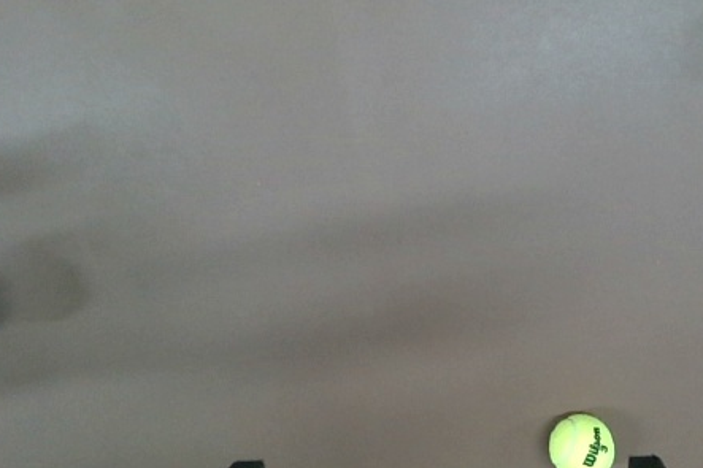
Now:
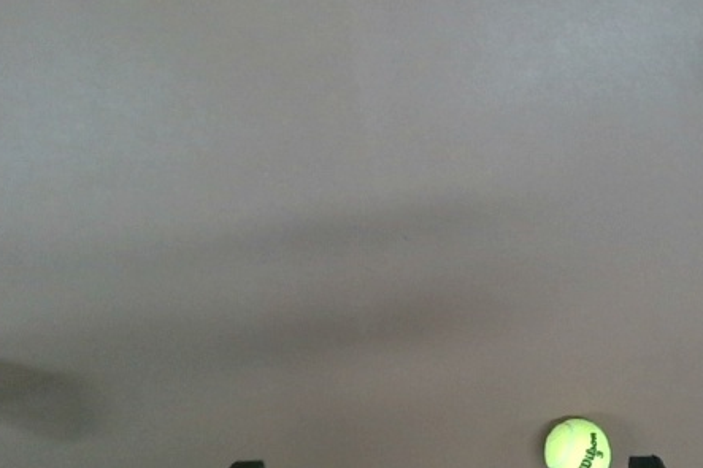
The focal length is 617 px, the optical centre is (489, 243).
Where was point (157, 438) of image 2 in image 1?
[163, 452]
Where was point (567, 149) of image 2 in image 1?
[557, 145]
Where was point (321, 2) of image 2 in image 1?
[304, 9]
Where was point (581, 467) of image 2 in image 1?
[586, 462]
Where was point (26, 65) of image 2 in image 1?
[14, 86]
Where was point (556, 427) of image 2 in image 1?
[559, 423]
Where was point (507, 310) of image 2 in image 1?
[504, 308]
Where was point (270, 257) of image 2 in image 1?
[266, 266]
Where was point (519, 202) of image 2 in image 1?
[512, 200]
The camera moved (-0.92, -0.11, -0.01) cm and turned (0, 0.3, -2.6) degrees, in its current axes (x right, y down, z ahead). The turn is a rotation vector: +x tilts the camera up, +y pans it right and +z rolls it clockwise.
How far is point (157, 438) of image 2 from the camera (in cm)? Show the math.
Match in image 1: (163, 452)
Lens distortion: small
With the camera's turn undone = (163, 452) rotated by (0, -0.3, 2.6) degrees = (150, 437)
Parallax in x = 150 - 157 = -7 px, too small to triangulate
Estimated depth ≈ 68.0 cm
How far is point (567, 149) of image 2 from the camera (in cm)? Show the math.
Match in image 1: (557, 145)
Lens distortion: small
With the camera's turn undone = (557, 145) rotated by (0, -0.3, 2.6) degrees = (558, 148)
Parallax in x = 558 - 567 = -9 px, too small to triangulate
Estimated depth ≈ 60.4 cm
